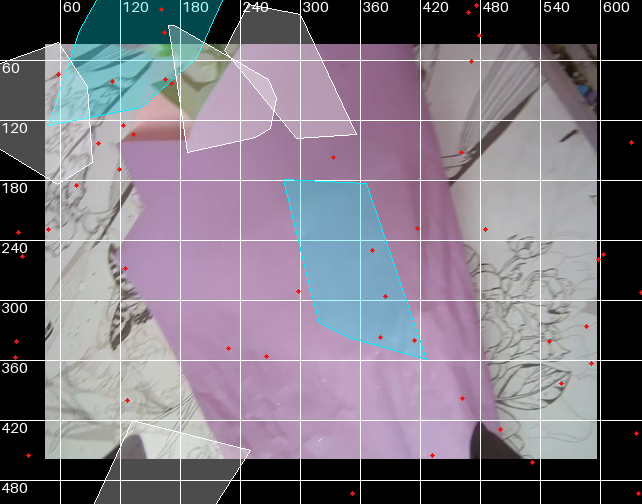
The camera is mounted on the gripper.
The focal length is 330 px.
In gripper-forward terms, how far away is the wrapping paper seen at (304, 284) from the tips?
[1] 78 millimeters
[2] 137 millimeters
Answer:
2
